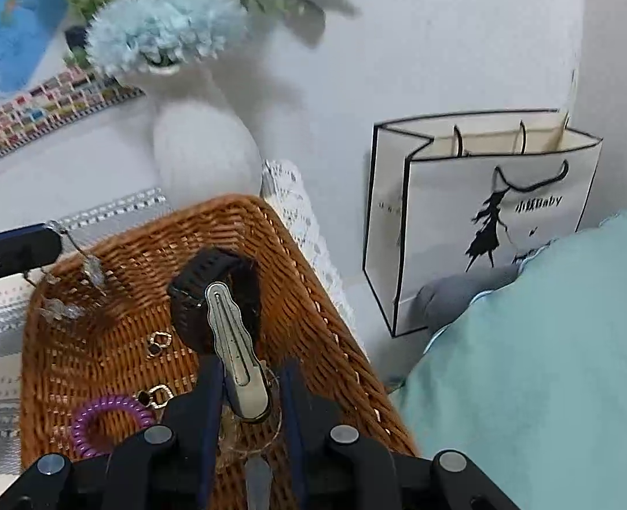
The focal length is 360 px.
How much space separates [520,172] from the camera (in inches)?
13.47

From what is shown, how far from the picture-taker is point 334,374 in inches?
6.51

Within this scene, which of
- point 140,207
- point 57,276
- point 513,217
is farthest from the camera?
point 513,217

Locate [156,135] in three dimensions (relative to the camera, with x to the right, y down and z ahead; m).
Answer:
(-0.122, -0.098, 0.254)

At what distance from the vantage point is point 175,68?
199mm

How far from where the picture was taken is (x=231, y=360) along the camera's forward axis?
121mm

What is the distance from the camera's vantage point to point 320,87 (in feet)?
1.172

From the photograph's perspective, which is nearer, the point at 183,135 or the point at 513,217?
the point at 183,135

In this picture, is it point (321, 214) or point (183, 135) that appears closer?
point (183, 135)

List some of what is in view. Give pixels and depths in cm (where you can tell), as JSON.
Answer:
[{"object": "teal pillow", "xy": [572, 383]}, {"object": "grey hair clip", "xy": [234, 348], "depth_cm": 12.6}, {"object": "purple coil tie", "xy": [109, 426]}, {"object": "wicker basket", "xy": [294, 288], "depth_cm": 19.9}, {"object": "black watch", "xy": [191, 316], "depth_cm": 18.3}]

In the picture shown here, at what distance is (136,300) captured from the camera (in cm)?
25.6

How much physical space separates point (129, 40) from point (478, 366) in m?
0.288

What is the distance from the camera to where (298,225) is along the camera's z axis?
323 millimetres

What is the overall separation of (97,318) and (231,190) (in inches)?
5.98

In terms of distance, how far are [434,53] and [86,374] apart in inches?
18.43

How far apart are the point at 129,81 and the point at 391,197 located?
0.324 metres

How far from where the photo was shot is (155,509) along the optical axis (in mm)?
54

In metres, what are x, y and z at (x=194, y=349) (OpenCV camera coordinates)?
(-0.074, 0.060, 0.211)
